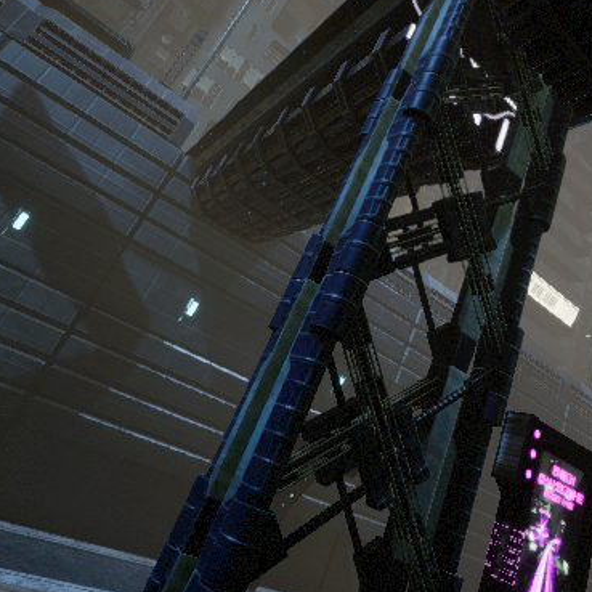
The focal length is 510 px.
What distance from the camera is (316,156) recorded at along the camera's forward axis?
11556mm

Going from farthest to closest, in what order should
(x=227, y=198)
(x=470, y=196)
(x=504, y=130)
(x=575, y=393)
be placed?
1. (x=575, y=393)
2. (x=227, y=198)
3. (x=504, y=130)
4. (x=470, y=196)

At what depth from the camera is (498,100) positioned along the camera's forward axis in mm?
8980

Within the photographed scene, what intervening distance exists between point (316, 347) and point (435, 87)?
11.9 feet

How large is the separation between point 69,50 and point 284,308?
15.7 metres

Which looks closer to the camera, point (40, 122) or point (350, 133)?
point (350, 133)

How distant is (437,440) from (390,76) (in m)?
5.28

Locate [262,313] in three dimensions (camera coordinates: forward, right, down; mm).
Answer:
(19901, -1126, 570)

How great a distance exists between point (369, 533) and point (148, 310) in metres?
12.3

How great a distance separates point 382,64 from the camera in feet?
27.6

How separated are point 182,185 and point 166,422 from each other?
26.0 ft

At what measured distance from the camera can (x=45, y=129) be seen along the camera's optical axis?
17.0 m

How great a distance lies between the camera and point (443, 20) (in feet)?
22.2

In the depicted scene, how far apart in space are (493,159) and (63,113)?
13.8 meters

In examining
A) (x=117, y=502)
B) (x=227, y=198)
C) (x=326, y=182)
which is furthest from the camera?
(x=117, y=502)

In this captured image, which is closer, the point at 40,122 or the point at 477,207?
the point at 477,207

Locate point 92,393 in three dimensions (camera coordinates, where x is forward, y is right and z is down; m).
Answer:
(17.13, -5.93, 2.81)

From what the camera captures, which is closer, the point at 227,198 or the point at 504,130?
the point at 504,130

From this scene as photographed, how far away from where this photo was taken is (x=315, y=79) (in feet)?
36.3

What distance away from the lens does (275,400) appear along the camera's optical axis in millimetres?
5385

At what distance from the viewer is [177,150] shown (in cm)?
1852

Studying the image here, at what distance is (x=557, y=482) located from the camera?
836cm

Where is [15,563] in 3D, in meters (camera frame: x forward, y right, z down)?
(13.51, -6.10, 5.88)
